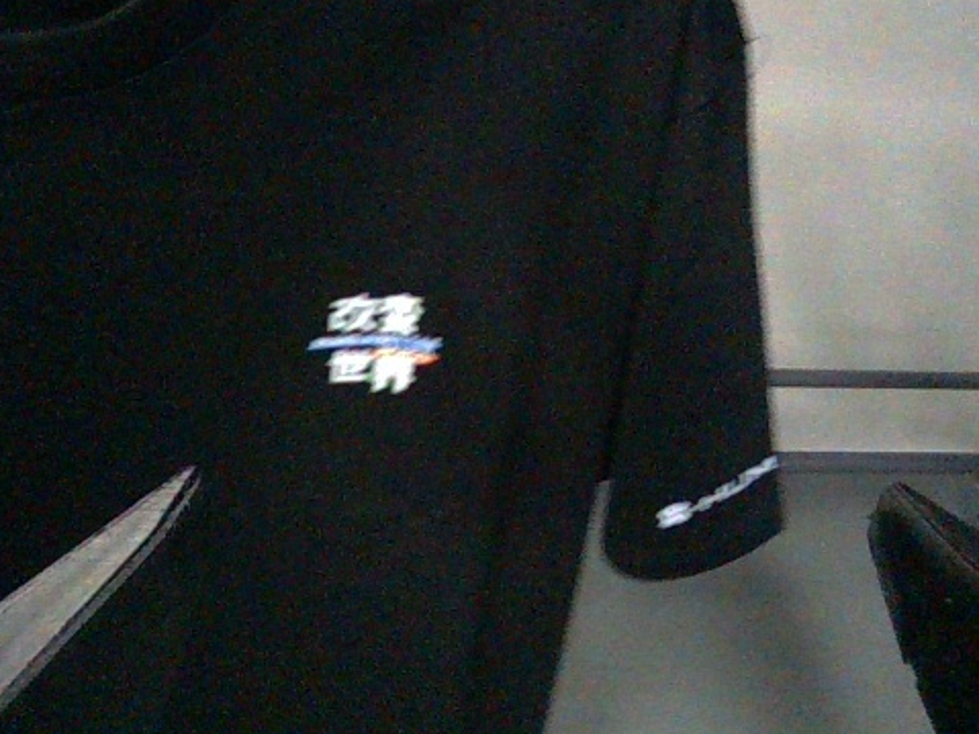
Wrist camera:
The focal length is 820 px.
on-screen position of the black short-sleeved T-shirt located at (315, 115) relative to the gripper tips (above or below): above
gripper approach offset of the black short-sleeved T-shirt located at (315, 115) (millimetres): 174
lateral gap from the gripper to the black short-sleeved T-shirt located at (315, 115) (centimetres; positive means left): +5
